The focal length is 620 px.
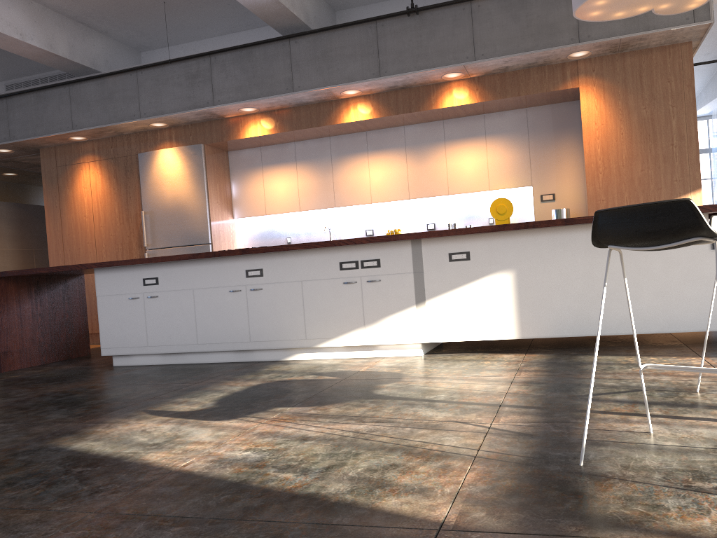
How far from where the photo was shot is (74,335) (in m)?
6.80

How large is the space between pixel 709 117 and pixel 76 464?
15453mm

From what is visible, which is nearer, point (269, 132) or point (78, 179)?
point (269, 132)

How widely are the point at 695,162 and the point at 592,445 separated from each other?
15.9 feet

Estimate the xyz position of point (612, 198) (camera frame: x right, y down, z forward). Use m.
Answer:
(2.33, -0.86, 6.36)

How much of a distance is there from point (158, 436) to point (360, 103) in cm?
511

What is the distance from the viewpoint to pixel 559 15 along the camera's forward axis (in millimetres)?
5984

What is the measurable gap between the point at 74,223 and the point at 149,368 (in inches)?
156

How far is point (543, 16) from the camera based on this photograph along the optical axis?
602 cm

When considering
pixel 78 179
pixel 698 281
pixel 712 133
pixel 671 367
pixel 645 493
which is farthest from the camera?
pixel 712 133

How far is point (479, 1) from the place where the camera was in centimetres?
620

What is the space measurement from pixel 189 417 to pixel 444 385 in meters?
1.41

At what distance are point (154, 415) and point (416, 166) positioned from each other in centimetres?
493

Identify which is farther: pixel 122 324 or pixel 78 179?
pixel 78 179

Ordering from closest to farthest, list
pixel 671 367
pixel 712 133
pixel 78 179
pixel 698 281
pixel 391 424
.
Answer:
pixel 671 367 → pixel 391 424 → pixel 698 281 → pixel 78 179 → pixel 712 133

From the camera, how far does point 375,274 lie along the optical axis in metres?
4.92

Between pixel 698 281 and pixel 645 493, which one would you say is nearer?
pixel 645 493

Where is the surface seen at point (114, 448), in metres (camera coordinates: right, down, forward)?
(-1.18, 0.72, 2.71)

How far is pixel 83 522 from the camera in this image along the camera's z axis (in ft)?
6.10

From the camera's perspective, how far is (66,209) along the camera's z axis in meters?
8.36

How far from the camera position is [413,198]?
297 inches

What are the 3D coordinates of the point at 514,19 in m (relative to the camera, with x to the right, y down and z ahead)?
(1.28, -2.58, 6.10)

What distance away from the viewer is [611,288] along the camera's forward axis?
174 inches
